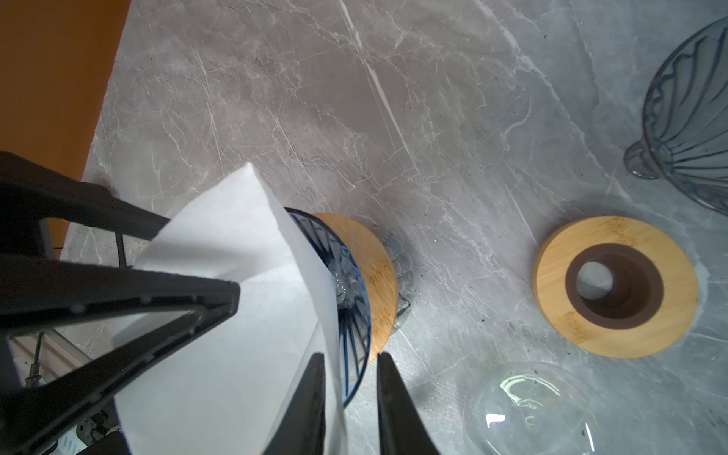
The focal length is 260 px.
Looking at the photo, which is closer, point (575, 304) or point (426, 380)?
point (575, 304)

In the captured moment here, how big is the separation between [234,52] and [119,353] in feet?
1.18

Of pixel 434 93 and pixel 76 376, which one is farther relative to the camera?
pixel 434 93

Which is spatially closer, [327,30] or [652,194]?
[652,194]

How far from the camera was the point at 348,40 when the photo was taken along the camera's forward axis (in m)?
0.29

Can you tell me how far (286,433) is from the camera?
0.203 feet

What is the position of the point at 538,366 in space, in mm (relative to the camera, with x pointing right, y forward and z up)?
(162, 225, -121)

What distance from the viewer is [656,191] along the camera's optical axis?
0.21 m

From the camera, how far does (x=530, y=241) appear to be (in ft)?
0.76

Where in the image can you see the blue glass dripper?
(353, 315)

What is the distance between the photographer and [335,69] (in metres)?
0.29

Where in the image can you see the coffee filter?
[236,243]

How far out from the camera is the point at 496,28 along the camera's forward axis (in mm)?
249

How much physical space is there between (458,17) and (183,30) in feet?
1.20

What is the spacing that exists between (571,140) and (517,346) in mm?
180

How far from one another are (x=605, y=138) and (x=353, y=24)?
0.27 metres

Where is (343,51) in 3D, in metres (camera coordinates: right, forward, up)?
(-0.014, 0.292, 0.180)

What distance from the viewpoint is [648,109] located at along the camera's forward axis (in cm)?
14.8

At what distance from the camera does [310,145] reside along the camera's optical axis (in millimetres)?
297
